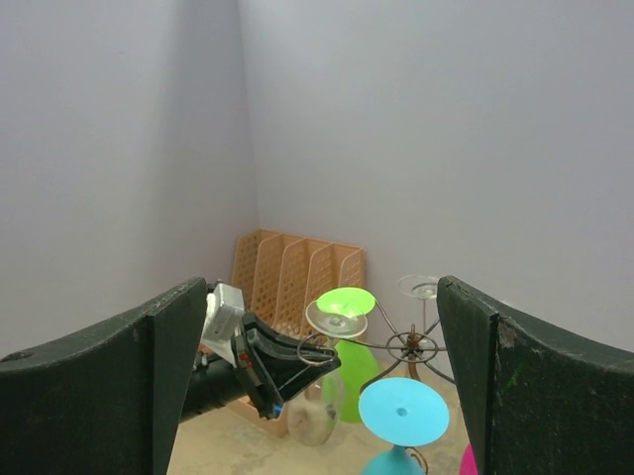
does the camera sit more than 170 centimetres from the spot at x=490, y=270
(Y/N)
N.
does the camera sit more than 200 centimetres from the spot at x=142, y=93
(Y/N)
N.
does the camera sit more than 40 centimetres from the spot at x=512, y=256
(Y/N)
Y.
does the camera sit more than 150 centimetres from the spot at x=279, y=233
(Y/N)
N.
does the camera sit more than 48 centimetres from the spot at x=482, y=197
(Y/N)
Y.
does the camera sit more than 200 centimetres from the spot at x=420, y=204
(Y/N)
N.
